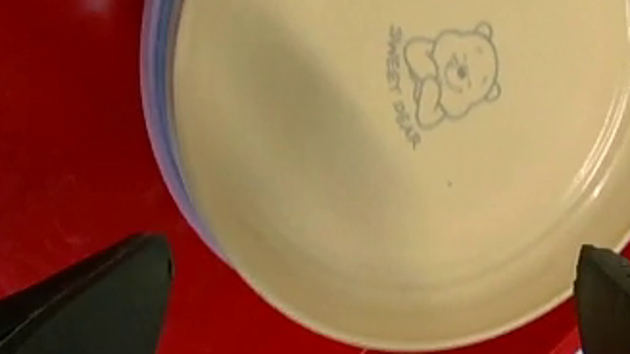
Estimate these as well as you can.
For the next grasp on the faint bear sketch at (456, 68), shift left or shift right?
Answer:
right
The faint bear sketch at (456, 68) — how far ahead of the fingertips along the approach axis in mm?
Answer:
111 mm
